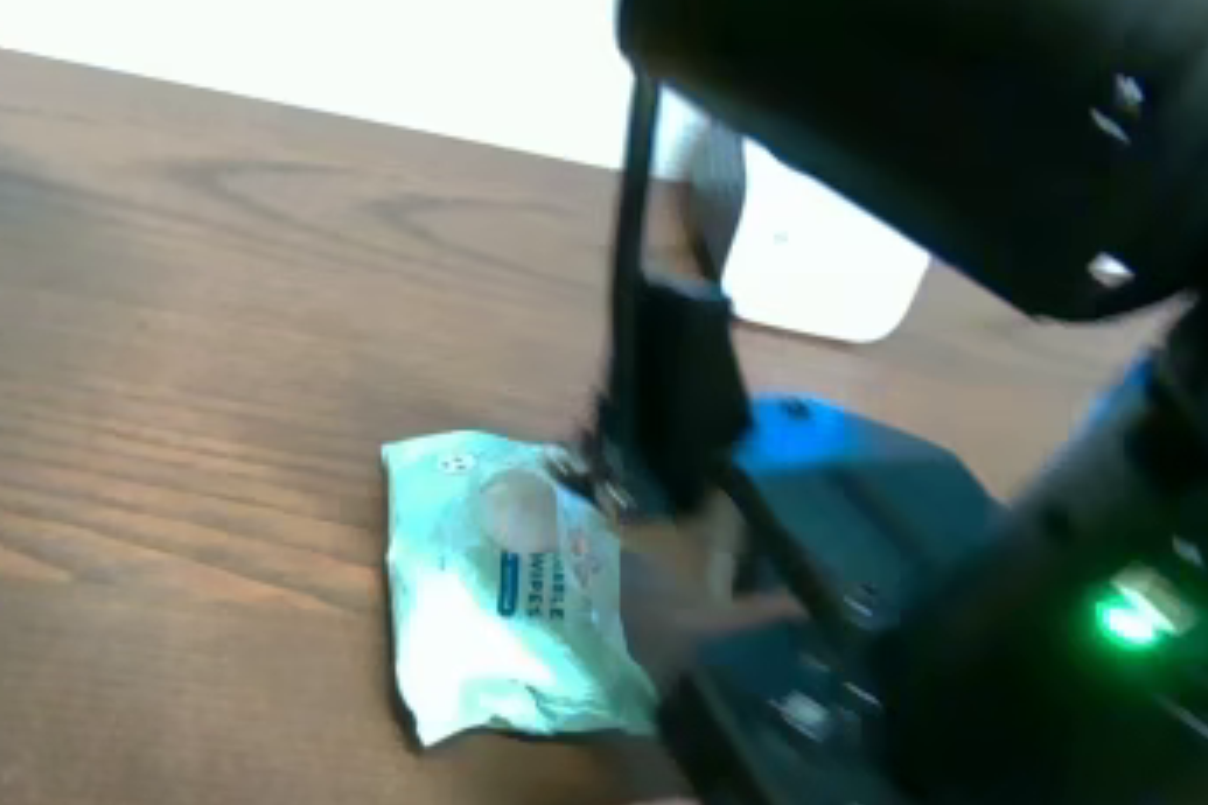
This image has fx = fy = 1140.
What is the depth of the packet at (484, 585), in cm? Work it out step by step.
Physical size: about 6.3 cm
Edge pixels: (391, 590), (618, 579)
Size in pixels = sqrt((618 - 391)^2 + (590 - 579)^2) = 227 px
Depth = focal length * physical size / size in pixels = 1140 * 6.3 / 227 = 31.6 cm
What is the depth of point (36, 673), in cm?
28.0
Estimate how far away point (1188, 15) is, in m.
0.095
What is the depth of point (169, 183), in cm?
47.0
